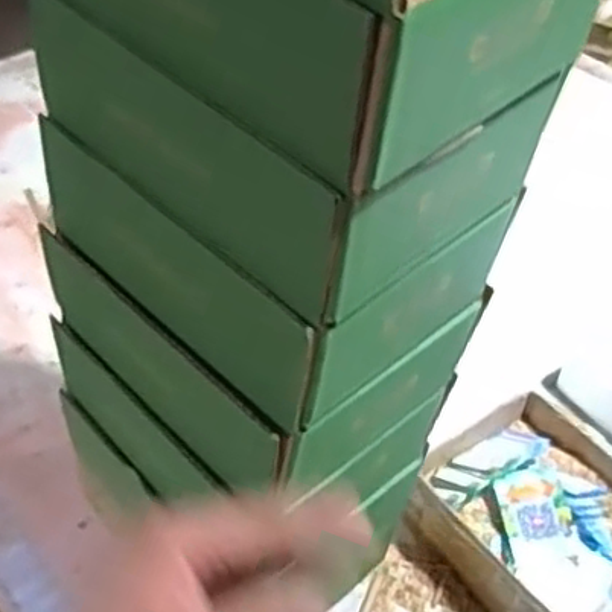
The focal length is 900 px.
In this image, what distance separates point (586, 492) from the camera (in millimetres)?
885

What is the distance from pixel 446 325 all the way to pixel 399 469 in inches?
6.11

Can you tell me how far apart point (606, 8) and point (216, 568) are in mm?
1454

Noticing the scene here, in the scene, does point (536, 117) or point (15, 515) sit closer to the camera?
point (536, 117)

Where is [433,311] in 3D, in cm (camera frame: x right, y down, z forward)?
(8.0, 0.4, 57.7)

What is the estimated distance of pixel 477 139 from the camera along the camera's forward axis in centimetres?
46.7

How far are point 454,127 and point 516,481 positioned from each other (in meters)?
0.50

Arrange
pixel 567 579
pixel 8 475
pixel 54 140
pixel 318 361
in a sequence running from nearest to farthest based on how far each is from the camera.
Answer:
pixel 318 361
pixel 54 140
pixel 567 579
pixel 8 475

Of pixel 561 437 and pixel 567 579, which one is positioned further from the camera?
pixel 561 437

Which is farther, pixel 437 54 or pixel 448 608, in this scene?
pixel 448 608

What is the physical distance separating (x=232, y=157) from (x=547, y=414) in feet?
1.83

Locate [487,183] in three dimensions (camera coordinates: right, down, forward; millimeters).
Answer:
(103, -69, 518)

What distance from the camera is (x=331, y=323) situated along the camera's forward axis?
46.7 cm

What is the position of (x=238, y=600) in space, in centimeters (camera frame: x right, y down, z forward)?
(-3.0, 12.7, 38.6)

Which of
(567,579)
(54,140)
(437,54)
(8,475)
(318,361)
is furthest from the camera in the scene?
(8,475)

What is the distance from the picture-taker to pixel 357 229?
42.5 centimetres

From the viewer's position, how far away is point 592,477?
89.7cm

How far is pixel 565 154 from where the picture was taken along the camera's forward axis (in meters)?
1.17

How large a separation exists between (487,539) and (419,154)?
1.691 feet

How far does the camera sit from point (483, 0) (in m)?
0.38

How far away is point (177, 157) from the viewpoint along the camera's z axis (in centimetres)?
49.8

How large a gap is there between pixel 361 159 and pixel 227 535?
17.3cm

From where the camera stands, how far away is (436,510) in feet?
2.80
